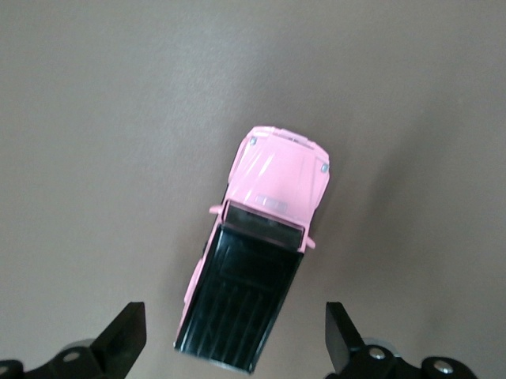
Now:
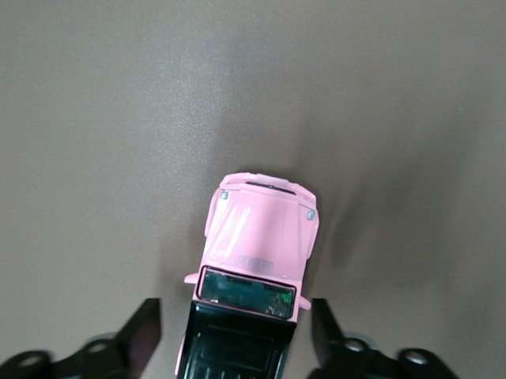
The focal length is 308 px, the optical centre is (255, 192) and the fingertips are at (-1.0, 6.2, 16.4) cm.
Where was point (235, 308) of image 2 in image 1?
[253, 234]
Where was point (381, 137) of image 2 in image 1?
[389, 115]
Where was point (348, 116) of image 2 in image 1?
[363, 92]
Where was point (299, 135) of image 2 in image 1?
[319, 103]
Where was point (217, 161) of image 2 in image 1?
[243, 117]
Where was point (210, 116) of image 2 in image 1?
[244, 76]
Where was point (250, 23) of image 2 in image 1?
out of view
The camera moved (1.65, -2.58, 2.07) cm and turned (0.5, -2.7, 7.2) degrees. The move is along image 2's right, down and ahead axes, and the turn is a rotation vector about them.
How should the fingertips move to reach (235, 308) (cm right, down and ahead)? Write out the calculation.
Same point in image 1: (253, 234)
Lens distortion: small
Corrected for the turn = (253, 234) rotated by (-0.5, 2.7, -7.2) degrees = (273, 236)
Parallax in y = 236 - 308 = -72 px
Pixels from centre = 236 - 192 = 44 px
Depth = (focal length · move down - pixels from centre · move ahead) / parallax = (308 · (-2.58) - 44 · 2.07) / (-72) = (-794.64 - 91.08) / (-72) = -885.72 / (-72) = 12.3 cm
Right of the camera = (x - centre x) · depth / focal length = (235 - 255) · 12.3 / 308 = -0.8 cm
Down from the camera = (y - centre y) · depth / focal length = (308 - 192) · 12.3 / 308 = 4.6 cm
From the fingertips = (right, down, depth) - fingertips = (-0.8, 4.6, 12.3) - (-1.0, 6.2, 16.4) = (0.2, -1.6, -4.1) cm
Between the fingers? no
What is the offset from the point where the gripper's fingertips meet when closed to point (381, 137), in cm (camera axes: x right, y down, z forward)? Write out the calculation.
Same point in image 1: (389, 115)
Lens distortion: small
Corrected for the turn = (389, 115) rotated by (-0.5, 2.7, -7.2) degrees = (395, 99)
Parallax in y = 99 - 137 = -38 px
Pixels from centre = 99 - 192 = -93 px
Depth = (focal length · move down - pixels from centre · move ahead) / parallax = (308 · (-2.58) - (-93) · 2.07) / (-38) = (-794.64 - (-192.51)) / (-38) = -602.13 / (-38) = 15.8 cm
Right of the camera = (x - centre x) · depth / focal length = (381 - 255) · 15.8 / 308 = 6.5 cm
Down from the camera = (y - centre y) · depth / focal length = (137 - 192) · 15.8 / 308 = -2.8 cm
From the fingertips = (right, down, depth) - fingertips = (6.5, -2.8, 15.8) - (-1.0, 6.2, 16.4) = (7.5, -9.0, -0.6) cm
Between the fingers? no
